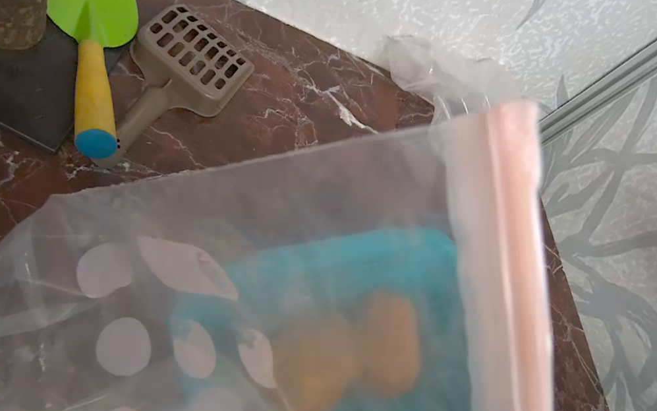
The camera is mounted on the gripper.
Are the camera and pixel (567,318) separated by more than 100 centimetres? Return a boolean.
false
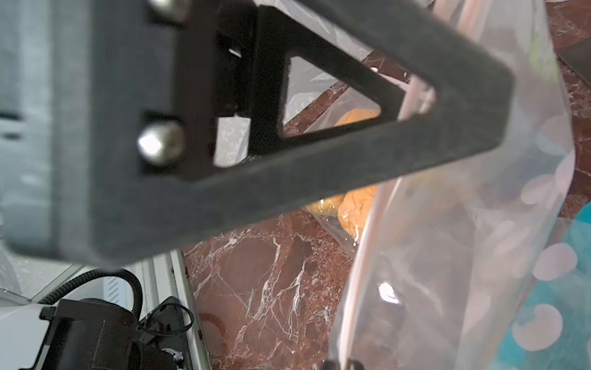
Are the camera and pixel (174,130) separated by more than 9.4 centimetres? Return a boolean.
false
